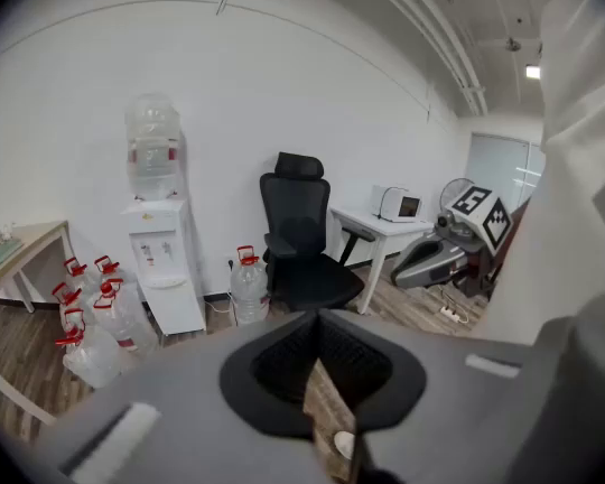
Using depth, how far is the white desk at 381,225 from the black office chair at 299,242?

597 millimeters

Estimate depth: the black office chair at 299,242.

1179 millimeters

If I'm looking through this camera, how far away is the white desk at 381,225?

1130 millimeters

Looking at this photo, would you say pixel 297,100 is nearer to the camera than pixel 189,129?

no

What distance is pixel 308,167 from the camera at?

1105 millimeters

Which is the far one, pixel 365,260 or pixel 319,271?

pixel 365,260

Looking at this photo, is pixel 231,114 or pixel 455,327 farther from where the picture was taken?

pixel 455,327

